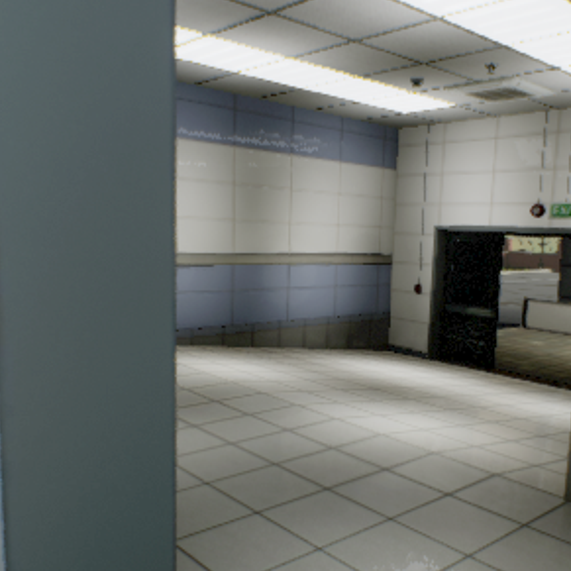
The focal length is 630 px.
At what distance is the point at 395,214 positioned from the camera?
11.0 meters

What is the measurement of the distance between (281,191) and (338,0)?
14.7 feet

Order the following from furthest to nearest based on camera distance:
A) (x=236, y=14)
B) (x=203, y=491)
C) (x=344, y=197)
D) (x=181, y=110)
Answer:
(x=344, y=197) > (x=181, y=110) > (x=236, y=14) > (x=203, y=491)

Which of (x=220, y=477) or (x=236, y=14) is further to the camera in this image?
(x=236, y=14)

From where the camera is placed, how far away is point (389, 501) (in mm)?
3422

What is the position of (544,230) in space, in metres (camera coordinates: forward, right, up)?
(8.74, 3.74, 0.77)

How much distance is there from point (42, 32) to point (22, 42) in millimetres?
23

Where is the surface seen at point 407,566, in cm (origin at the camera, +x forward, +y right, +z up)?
(273, 56, -128)

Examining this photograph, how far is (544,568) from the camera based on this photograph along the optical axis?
2695 millimetres

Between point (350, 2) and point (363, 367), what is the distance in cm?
472

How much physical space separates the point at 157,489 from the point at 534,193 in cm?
910

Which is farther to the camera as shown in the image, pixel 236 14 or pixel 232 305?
pixel 232 305

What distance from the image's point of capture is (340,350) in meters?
10.3

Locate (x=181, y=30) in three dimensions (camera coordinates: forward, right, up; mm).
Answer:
(6174, -928, 2355)

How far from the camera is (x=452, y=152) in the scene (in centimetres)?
1004

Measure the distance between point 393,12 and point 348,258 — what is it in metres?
5.40

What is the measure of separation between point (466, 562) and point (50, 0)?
2.82 meters

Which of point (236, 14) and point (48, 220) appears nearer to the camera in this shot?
point (48, 220)

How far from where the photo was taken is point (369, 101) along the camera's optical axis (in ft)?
28.8

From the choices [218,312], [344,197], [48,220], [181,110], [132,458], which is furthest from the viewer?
[344,197]

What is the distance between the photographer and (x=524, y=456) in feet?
14.3

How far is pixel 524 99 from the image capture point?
25.6ft

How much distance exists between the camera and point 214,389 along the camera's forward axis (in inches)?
231
